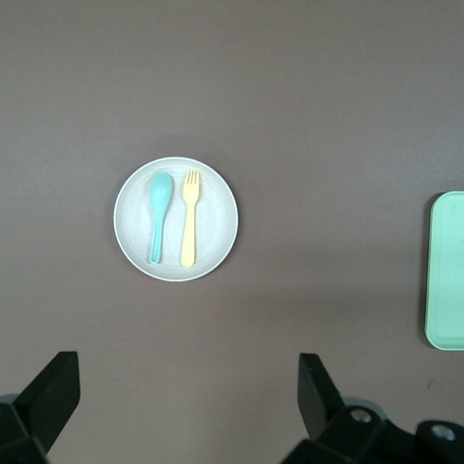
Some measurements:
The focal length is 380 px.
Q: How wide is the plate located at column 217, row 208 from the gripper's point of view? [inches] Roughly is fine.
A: About 8 inches across.
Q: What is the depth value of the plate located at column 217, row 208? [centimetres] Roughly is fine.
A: About 62 centimetres from the camera.
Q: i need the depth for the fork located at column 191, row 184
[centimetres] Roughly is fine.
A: 61 centimetres or so.
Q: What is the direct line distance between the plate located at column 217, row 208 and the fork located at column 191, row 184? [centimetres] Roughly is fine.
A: Around 6 centimetres, point to point.
